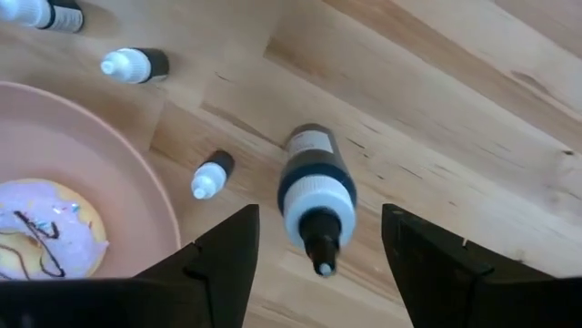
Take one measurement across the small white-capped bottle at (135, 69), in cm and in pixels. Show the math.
True span ≈ 1.7 cm
Edge pixels: (135, 48), (135, 83)
Span in pixels = 83 − 48 = 35 px
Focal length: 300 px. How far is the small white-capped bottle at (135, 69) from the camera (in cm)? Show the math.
Distance = focal length × true span ÷ span in pixels = 300 × 1.7 ÷ 35 = 14.6 cm
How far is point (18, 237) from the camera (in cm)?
18.5
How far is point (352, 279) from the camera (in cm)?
22.4
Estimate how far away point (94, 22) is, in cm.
17.4
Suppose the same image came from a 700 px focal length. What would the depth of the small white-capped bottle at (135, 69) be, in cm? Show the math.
Distance = focal length × true span ÷ span in pixels = 700 × 1.7 ÷ 35 = 34.0 cm
